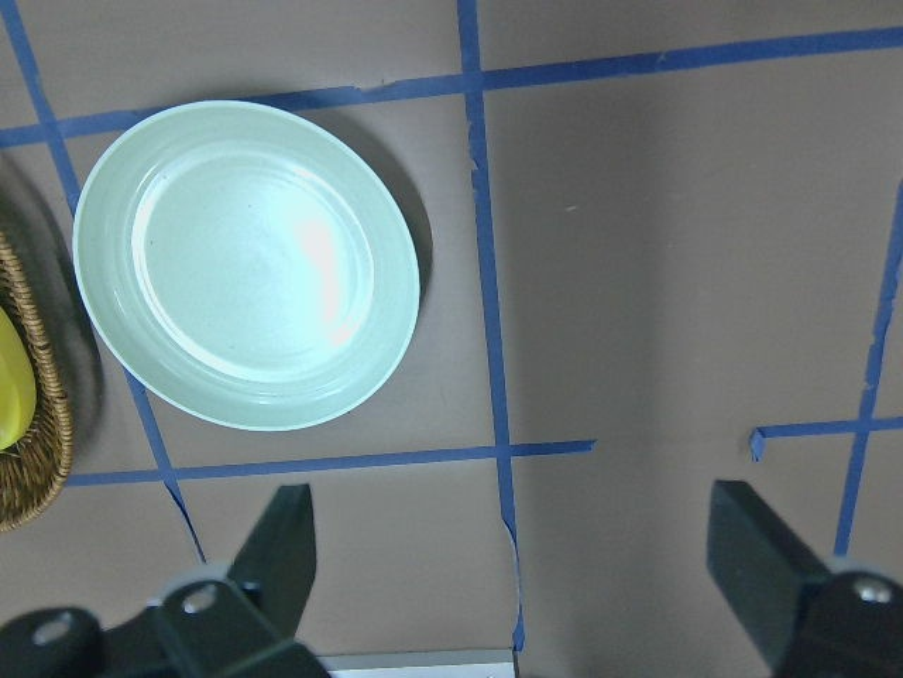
**Which direction, left or right, aligns the end effector with the plate @ (243, 250)?**
Left.

**Tell me the along-axis distance from the gripper's tips to the plate @ (243, 250).**
23.7 cm.

